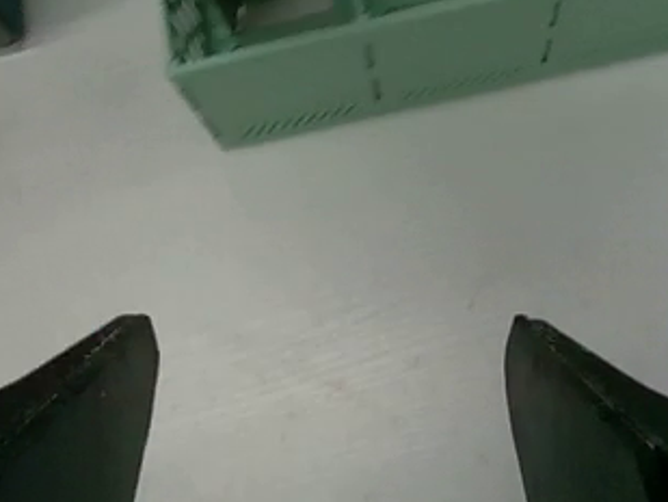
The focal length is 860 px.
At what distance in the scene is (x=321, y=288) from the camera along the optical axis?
1.335 feet

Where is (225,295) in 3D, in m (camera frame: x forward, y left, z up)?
(0.412, 0.052, -0.021)

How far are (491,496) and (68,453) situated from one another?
302mm

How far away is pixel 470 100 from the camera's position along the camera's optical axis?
0.420 m

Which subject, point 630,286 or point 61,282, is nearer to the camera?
point 630,286

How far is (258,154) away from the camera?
1.401 ft

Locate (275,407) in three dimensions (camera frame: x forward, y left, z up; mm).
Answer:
(397, 27, -72)

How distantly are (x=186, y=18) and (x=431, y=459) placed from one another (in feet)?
0.737

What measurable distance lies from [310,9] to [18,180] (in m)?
0.176

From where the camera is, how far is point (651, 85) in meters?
0.410

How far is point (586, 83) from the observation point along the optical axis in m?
0.415

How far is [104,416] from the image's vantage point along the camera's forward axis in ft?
0.389

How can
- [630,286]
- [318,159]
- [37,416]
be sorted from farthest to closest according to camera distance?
[318,159], [630,286], [37,416]

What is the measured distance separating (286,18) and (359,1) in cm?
6.2

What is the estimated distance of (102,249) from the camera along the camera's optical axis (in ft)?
1.398

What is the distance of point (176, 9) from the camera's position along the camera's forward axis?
14.43 inches

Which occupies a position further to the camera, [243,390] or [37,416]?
[243,390]

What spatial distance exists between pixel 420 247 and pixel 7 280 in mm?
208

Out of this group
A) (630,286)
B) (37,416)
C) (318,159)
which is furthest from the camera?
(318,159)

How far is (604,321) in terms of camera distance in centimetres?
38.7

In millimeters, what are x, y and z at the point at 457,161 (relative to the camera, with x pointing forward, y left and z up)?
(413, -60, 44)

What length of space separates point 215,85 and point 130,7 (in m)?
0.124

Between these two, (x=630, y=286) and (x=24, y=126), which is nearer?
(x=630, y=286)
